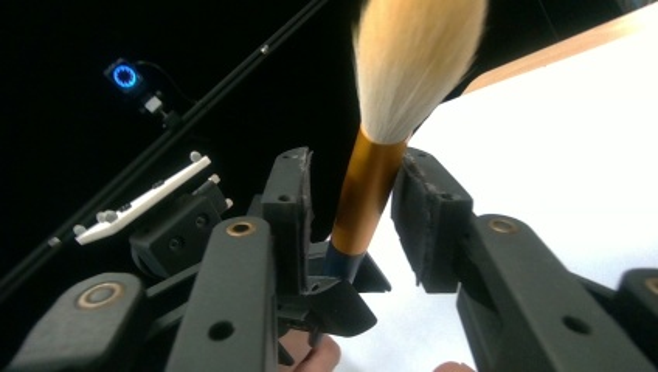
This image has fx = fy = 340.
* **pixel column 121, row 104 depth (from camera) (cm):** 105
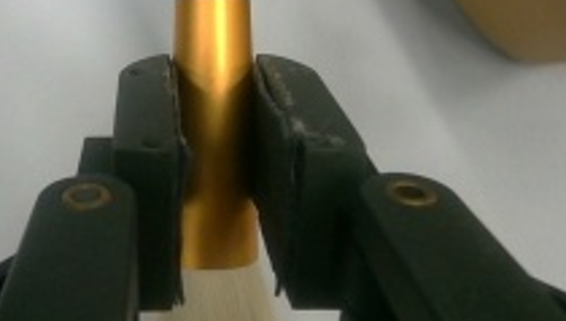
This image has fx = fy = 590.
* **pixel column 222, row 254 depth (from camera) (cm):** 10
